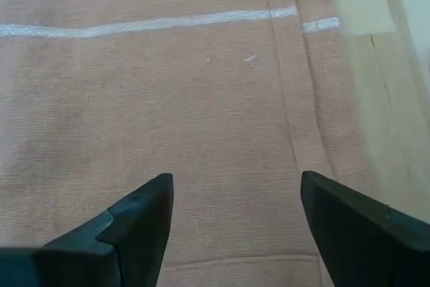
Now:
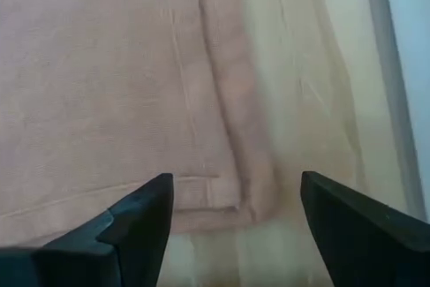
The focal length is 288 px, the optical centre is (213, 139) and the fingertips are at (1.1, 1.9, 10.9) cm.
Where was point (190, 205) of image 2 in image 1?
out of view
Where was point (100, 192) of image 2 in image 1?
[202, 264]
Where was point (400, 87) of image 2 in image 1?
out of view
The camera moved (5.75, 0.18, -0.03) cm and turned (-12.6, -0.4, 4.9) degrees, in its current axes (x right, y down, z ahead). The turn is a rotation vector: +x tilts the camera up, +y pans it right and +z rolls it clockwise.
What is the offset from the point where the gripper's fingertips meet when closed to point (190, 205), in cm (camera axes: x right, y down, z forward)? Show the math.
Same point in image 1: out of view, so can't triangulate
Depth ≈ 14.4 cm
Right of the camera = (x - centre x) * depth / focal length = (190 - 213) * 14.4 / 288 = -1.1 cm
Down from the camera = (y - centre y) * depth / focal length = (205 - 139) * 14.4 / 288 = 3.3 cm
Offset = (right, down, depth) - fingertips = (-1.1, 3.3, 14.4) - (1.1, 1.9, 10.9) = (-2.2, 1.4, 3.5) cm
Between the fingers? no
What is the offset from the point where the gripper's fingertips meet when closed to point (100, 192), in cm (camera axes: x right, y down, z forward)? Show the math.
Same point in image 1: (202, 264)
Lens distortion: small
With the camera's turn undone = (202, 264) rotated by (12.6, 0.4, -4.9) degrees = (212, 195)
Disparity in x = 212 - 100 = 112 px
Pixels from centre = 212 - 213 = -1 px
Depth = (focal length * move right - pixels from centre * move ahead) / disparity = (288 * 5.75 - (-1) * (-0.03)) / 112 = (1656 - 0.03) / 112 = 1655.97 / 112 = 14.8 cm
Right of the camera = (x - centre x) * depth / focal length = (100 - 213) * 14.8 / 288 = -5.8 cm
Down from the camera = (y - centre y) * depth / focal length = (192 - 139) * 14.8 / 288 = 2.7 cm
Offset = (right, down, depth) - fingertips = (-5.8, 2.7, 14.8) - (1.1, 1.9, 10.9) = (-6.9, 0.8, 3.9) cm
Between the fingers? no
